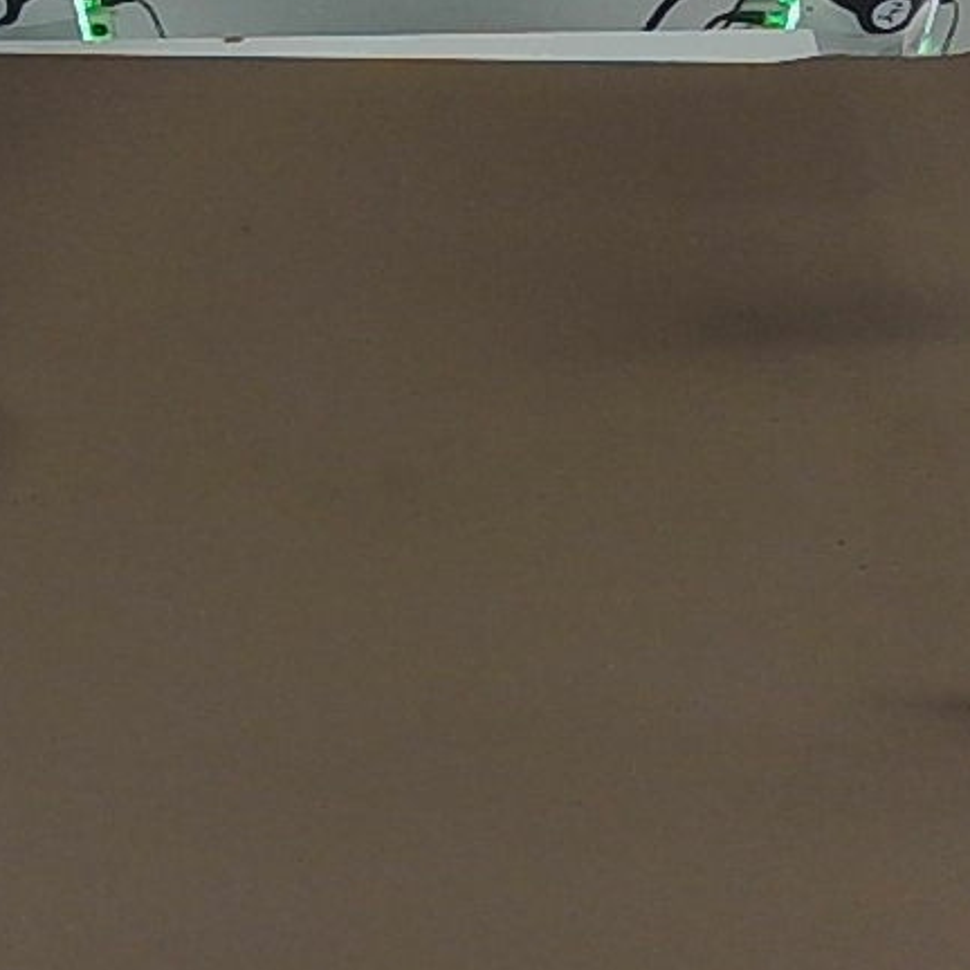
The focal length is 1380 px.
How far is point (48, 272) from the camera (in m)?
1.102
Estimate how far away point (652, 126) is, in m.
1.206
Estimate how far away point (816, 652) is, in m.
0.924
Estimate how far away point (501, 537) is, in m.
0.971
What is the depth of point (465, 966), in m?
0.805
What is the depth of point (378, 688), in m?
0.903
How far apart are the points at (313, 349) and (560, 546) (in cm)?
24.5
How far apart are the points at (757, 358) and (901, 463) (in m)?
0.132
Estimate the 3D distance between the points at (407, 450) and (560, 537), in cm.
12.9
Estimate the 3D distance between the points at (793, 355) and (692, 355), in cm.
7.8
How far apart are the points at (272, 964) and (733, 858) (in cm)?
28.4
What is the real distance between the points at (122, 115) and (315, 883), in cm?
66.8
